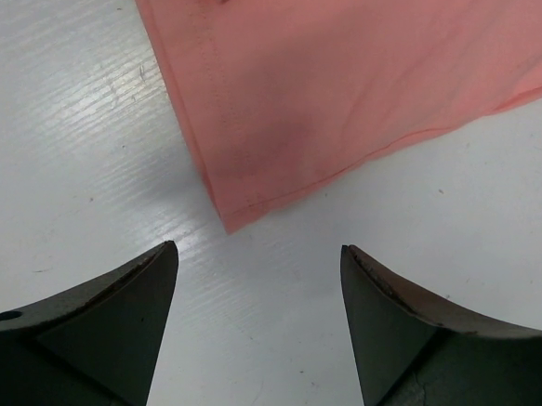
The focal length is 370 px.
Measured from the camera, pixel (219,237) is 222 millimetres away.
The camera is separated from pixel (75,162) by 196 millimetres.
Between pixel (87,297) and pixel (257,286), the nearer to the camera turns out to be pixel (87,297).
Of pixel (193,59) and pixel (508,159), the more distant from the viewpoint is pixel (508,159).
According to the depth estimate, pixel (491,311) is 279 millimetres from the camera.
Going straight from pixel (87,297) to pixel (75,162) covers 133 millimetres.
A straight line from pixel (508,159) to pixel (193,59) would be 213 millimetres long.
